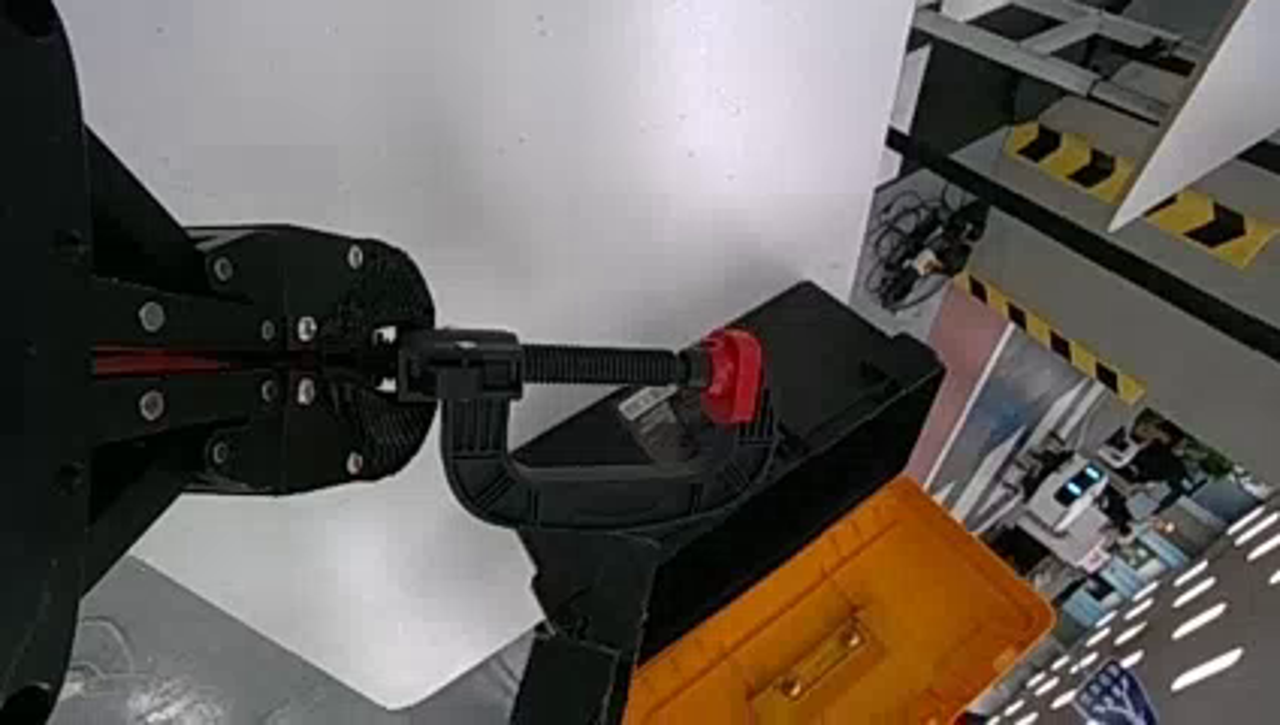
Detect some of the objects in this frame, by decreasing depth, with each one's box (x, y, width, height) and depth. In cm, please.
black cable bundle: [863, 187, 121, 127], 223.9 cm
orange plastic bin: [625, 477, 429, 248], 60.2 cm
black plastic box: [516, 284, 429, 438], 49.5 cm

